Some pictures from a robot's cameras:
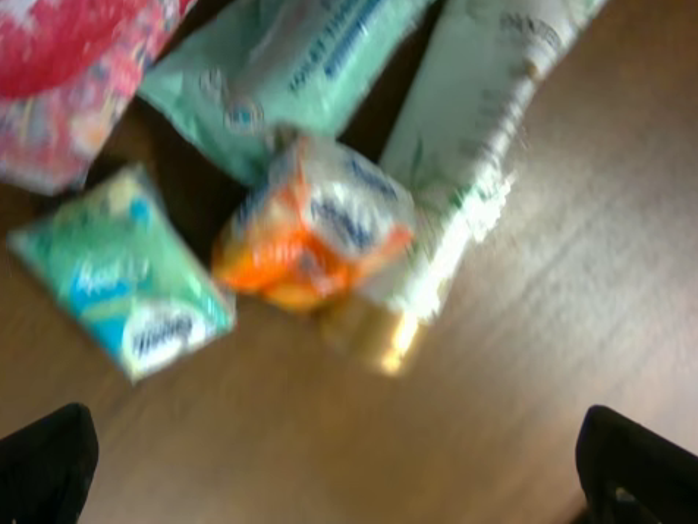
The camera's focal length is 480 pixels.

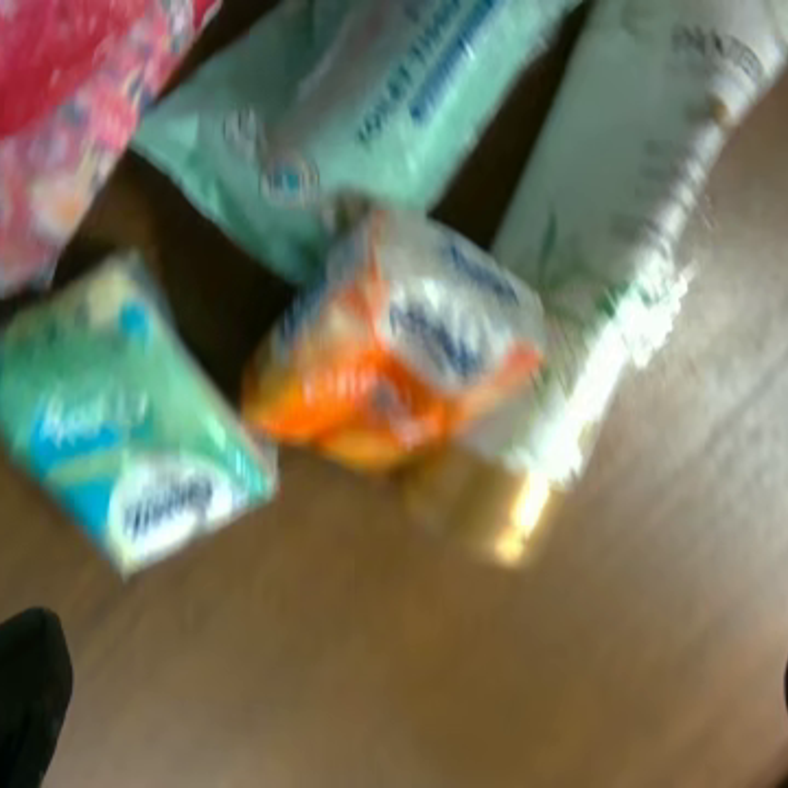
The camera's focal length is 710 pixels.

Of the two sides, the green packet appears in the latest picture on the left.
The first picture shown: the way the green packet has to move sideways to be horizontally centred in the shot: right.
